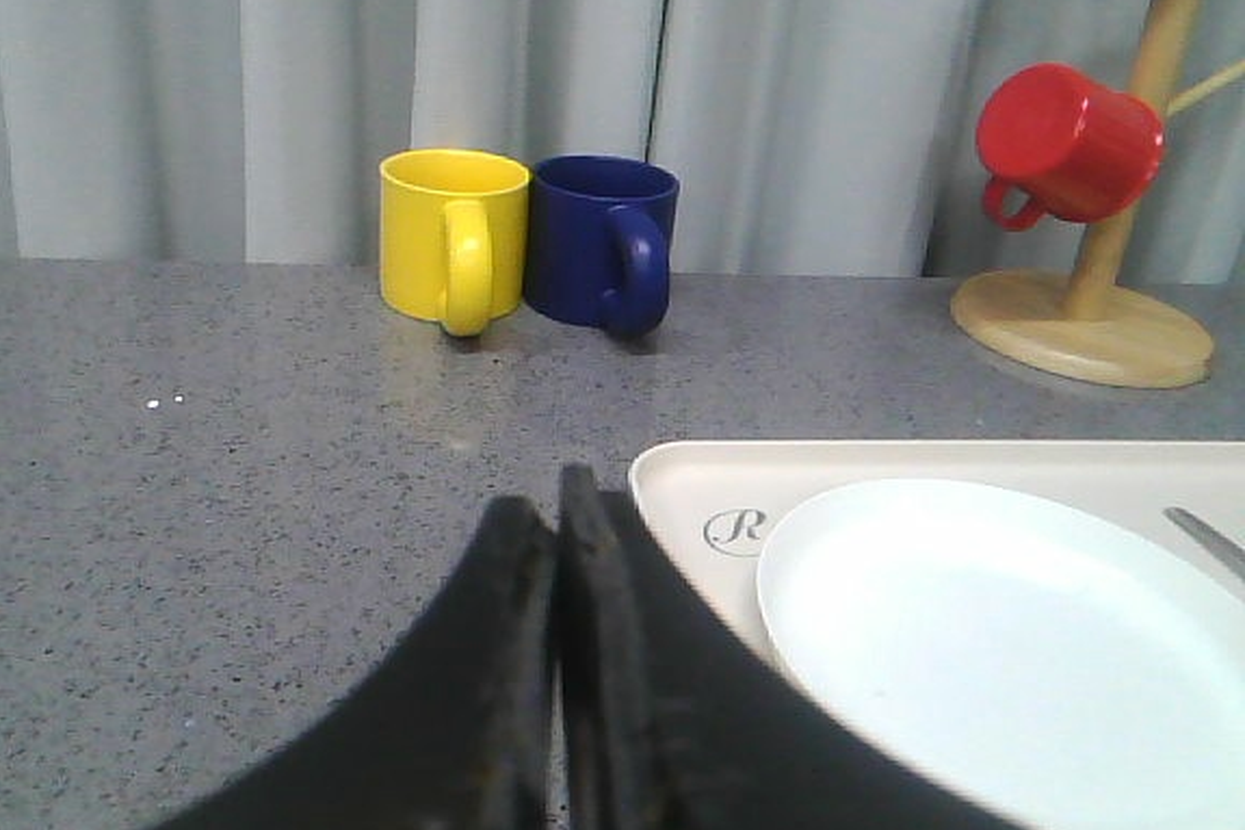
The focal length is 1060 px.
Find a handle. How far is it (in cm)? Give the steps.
Pixel: (631, 306)
Edges: (635, 209), (635, 334)
Size in pixels = 334 - 209 = 125 px
True size ≈ 7.0 cm
Depth = focal length × true size / size in pixels = 1060 × 7.0 / 125 = 59.4 cm
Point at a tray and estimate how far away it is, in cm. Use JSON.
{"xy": [713, 495], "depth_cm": 47.2}
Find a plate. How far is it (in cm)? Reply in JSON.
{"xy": [1007, 640], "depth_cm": 39.4}
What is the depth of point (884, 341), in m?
0.639
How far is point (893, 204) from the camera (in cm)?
71.3
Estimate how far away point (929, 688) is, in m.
0.370
